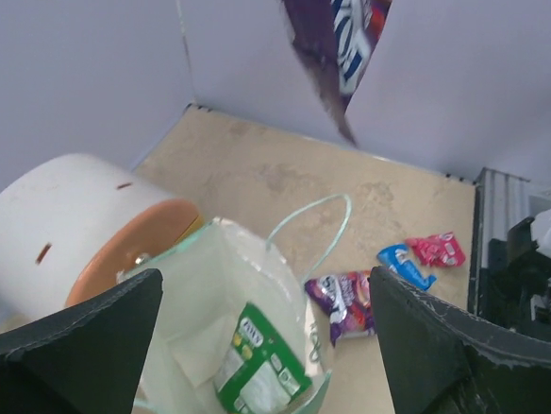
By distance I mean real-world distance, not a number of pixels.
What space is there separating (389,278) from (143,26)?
773mm

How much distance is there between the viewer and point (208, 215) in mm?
730

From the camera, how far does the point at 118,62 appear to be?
693 mm

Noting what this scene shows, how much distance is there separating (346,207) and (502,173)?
375 mm

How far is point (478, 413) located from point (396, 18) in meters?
0.729

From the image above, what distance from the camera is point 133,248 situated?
41.2cm

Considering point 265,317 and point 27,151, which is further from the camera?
point 27,151

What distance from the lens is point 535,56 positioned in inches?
24.32

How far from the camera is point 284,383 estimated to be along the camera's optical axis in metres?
0.438

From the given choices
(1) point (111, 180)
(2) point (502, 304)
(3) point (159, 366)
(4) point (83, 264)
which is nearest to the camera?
(4) point (83, 264)

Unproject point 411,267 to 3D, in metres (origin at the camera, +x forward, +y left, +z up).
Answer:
(0.631, -0.238, -0.105)

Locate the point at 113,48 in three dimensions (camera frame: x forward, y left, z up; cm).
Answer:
(67.1, 29.2, 28.6)

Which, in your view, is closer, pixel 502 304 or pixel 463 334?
pixel 463 334

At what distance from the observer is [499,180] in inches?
31.20

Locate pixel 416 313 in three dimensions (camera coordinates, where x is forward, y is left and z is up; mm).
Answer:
(96, -38, -28)

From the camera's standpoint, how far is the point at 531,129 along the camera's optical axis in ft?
2.318

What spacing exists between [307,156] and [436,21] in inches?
14.15

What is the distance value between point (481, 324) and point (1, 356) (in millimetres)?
102

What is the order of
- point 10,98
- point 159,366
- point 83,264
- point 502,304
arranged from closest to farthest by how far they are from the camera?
point 83,264 → point 159,366 → point 10,98 → point 502,304

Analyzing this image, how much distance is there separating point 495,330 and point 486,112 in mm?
767

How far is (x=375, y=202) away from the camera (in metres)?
0.757

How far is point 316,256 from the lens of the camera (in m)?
0.672

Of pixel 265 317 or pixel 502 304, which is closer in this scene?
pixel 265 317
